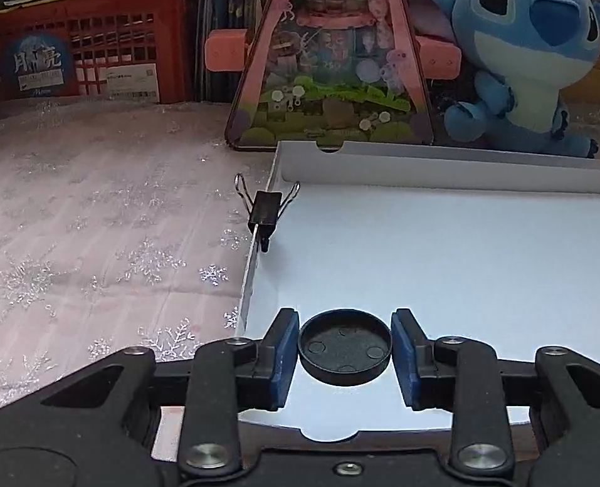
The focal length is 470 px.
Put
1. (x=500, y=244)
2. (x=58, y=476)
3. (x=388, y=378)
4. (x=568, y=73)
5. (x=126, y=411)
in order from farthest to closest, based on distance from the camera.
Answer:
(x=568, y=73)
(x=500, y=244)
(x=388, y=378)
(x=126, y=411)
(x=58, y=476)

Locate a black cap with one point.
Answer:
(345,346)

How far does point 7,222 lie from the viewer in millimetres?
304

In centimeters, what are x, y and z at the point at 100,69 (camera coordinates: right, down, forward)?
(-22.0, -18.1, 44.8)

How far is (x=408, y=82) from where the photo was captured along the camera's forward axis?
363 millimetres

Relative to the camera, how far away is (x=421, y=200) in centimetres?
33.0

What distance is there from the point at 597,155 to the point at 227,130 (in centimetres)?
36.6

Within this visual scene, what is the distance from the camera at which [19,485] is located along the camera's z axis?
5.1 cm

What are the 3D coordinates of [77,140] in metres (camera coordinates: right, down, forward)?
(-0.214, -0.093, 0.402)

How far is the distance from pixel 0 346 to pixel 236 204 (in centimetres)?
18.7

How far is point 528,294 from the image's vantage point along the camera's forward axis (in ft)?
0.835

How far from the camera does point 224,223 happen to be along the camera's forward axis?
1.014 ft

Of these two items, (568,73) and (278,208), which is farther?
(568,73)

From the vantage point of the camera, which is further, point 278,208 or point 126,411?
point 278,208

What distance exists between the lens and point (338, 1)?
13.29 inches

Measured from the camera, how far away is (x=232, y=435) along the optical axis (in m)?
0.070

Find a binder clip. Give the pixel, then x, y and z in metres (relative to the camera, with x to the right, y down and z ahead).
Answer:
(265, 211), at (-0.019, -0.018, 0.262)

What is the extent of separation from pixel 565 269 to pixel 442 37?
237 mm

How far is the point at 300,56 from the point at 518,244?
226 millimetres
